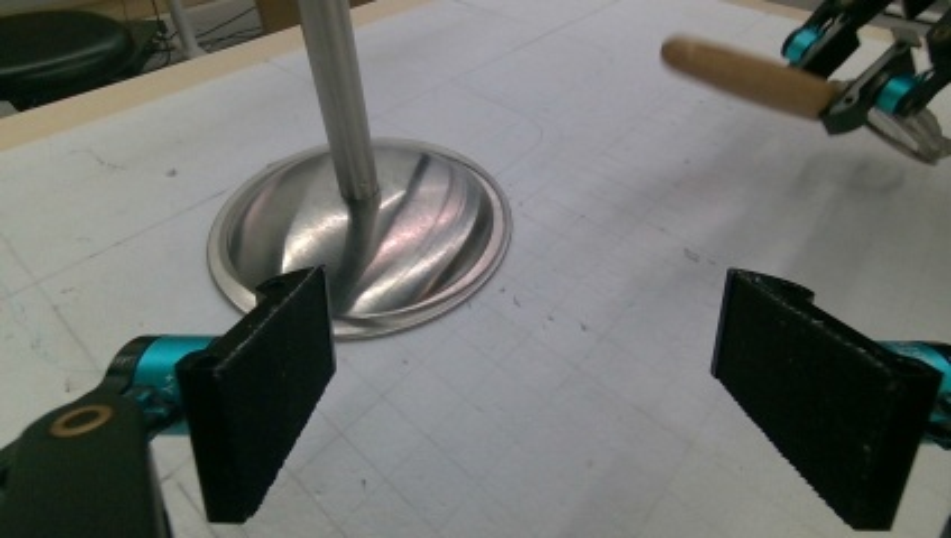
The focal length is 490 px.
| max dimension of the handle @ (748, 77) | 83 mm. |
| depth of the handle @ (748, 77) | 217 mm. |
